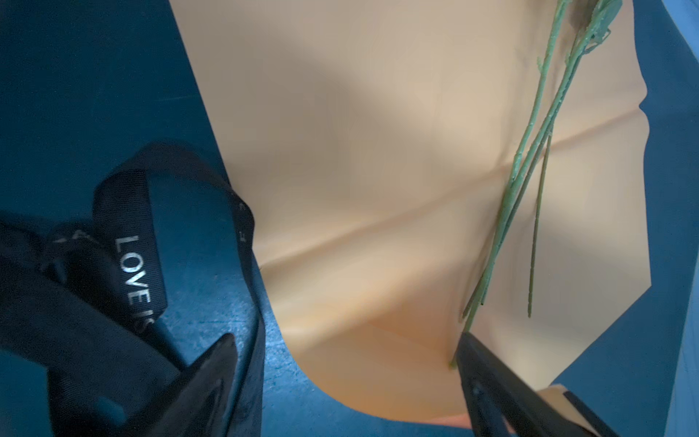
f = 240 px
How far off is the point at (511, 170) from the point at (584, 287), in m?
0.203 m
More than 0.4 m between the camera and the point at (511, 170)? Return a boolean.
False
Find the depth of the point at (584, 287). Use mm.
317 mm
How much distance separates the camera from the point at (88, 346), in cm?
12.0 cm
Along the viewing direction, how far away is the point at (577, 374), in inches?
12.8 in
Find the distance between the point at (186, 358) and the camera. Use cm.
15.7 cm
